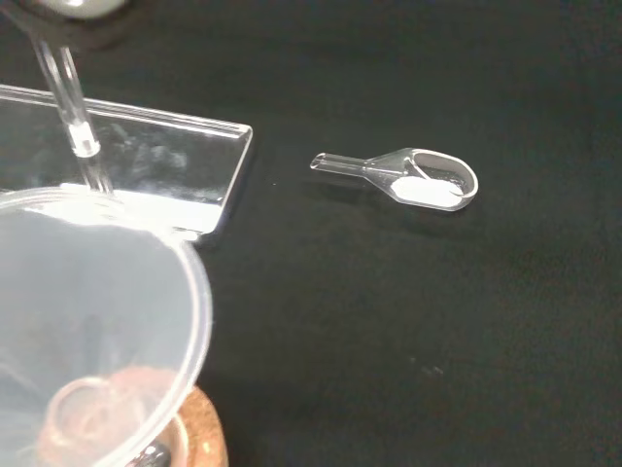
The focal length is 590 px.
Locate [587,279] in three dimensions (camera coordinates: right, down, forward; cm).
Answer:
(16.1, 2.7, 35.2)

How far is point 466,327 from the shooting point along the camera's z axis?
0.329 m

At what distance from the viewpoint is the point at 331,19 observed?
1.659 feet

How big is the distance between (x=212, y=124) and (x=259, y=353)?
18.1 centimetres

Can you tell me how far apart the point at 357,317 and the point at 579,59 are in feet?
1.009

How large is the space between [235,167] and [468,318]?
178 mm

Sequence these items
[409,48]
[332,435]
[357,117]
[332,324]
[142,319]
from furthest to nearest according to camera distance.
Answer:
[409,48], [357,117], [332,324], [332,435], [142,319]

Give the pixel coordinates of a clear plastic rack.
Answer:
(146, 164)

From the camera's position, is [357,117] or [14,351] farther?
[357,117]

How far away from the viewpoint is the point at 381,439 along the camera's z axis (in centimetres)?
29.0

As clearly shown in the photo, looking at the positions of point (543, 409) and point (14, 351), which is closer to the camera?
point (14, 351)

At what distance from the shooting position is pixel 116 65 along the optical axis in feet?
1.505

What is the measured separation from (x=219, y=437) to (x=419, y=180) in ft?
0.659

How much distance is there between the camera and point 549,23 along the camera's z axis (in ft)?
1.682

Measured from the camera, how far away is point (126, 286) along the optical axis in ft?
0.590

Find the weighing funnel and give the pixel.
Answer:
(407,181)

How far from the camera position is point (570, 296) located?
0.344 metres

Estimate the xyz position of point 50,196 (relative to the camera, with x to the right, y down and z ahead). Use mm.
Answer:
(-77, -11, 175)

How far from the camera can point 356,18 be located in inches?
20.00
